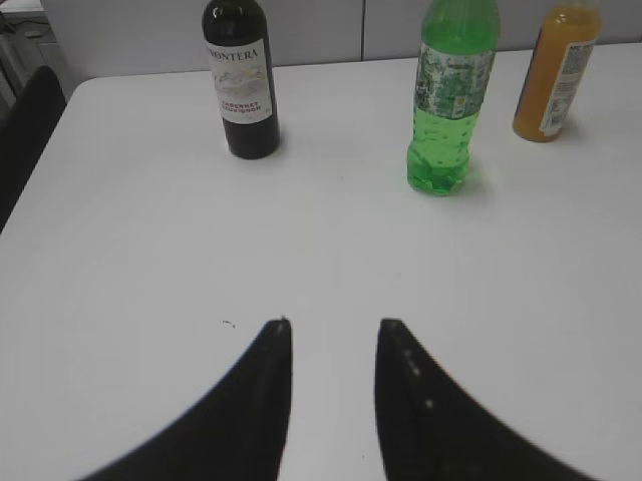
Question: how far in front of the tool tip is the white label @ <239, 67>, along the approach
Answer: approximately 397 millimeters

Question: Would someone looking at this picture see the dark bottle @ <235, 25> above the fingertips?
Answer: yes

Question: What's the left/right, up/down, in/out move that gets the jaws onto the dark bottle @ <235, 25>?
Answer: left: 86 millimeters, then up: 87 millimeters, then forward: 387 millimeters

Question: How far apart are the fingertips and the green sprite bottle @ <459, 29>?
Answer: approximately 333 millimeters

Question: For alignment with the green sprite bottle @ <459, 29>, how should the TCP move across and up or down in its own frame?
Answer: right: 100 millimeters, then up: 81 millimeters

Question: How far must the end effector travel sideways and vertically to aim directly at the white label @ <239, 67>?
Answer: left: 86 millimeters, then up: 50 millimeters

